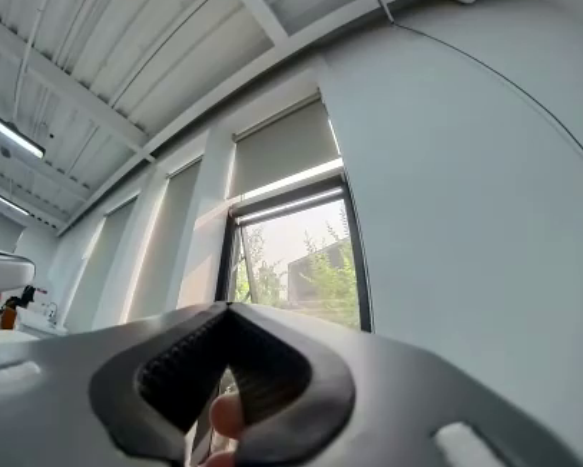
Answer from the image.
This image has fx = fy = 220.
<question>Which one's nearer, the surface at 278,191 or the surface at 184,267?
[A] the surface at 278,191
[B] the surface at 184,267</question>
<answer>B</answer>
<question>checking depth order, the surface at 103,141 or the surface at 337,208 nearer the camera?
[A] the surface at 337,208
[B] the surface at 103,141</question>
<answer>A</answer>
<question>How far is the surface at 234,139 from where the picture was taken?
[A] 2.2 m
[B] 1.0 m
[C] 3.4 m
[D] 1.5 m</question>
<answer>D</answer>
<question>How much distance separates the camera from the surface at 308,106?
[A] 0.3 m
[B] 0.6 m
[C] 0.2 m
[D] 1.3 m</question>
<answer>D</answer>
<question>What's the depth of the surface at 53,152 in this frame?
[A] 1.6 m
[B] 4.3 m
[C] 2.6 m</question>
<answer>A</answer>
